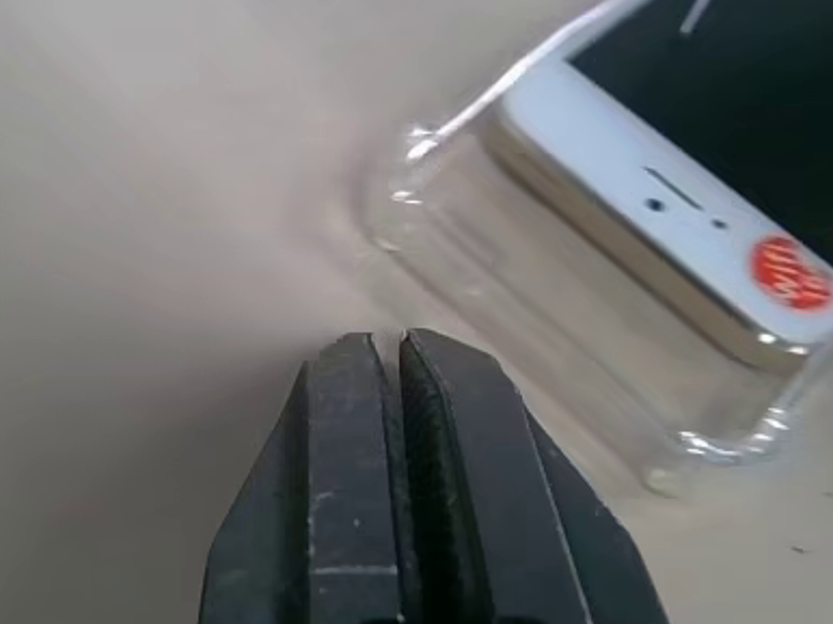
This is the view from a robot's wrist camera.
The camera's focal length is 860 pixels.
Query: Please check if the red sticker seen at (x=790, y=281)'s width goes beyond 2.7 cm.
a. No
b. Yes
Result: a. No
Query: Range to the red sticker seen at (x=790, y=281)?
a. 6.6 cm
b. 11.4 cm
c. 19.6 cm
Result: b. 11.4 cm
